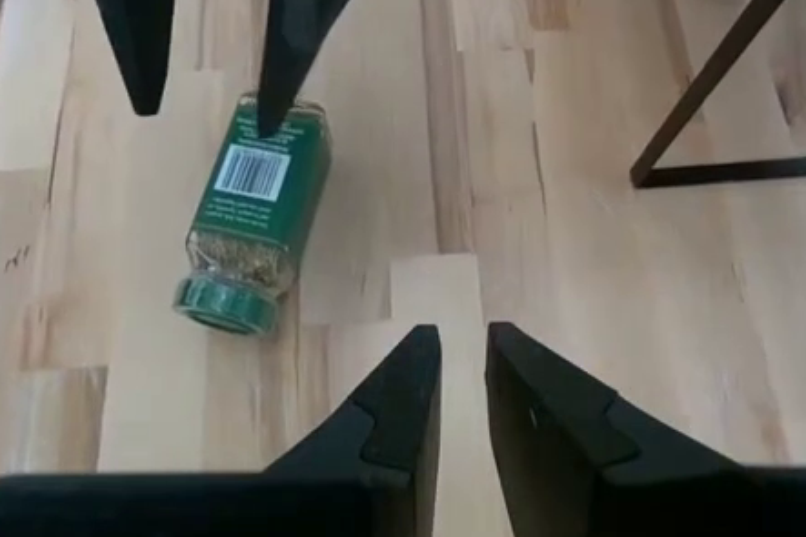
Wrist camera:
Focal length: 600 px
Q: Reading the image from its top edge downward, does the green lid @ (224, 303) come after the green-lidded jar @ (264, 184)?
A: Yes.
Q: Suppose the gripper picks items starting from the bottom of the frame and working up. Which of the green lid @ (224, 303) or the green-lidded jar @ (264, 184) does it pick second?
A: The green-lidded jar.
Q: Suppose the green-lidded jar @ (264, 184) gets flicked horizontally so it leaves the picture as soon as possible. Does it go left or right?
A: Left.
